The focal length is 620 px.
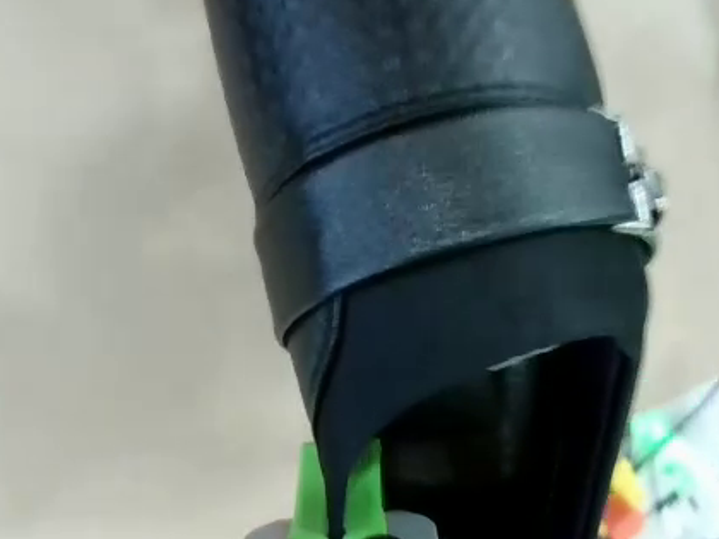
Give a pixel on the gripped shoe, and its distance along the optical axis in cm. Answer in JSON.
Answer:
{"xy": [403, 94], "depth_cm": 9.3}

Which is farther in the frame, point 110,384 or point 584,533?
point 110,384

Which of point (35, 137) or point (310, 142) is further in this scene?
point (35, 137)

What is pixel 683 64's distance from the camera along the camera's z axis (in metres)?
0.301

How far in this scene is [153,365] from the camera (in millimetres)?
280

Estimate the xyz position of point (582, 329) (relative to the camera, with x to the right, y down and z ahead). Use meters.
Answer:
(0.035, 0.009, 0.094)

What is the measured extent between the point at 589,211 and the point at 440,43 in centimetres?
3.5

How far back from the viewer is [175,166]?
253 millimetres

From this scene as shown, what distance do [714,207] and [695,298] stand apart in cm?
6.0

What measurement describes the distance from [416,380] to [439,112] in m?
0.042

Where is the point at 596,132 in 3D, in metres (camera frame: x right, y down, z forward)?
(0.040, -0.023, 0.098)

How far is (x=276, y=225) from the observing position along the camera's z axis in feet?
0.341

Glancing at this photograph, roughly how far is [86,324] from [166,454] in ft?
0.270

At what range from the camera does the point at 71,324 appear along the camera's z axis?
262mm

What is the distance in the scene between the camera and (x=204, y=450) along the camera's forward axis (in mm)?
303

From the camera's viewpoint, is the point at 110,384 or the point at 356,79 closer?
the point at 356,79

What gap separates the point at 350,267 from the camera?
3.75 inches

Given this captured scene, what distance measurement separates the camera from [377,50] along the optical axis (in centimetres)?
9.3
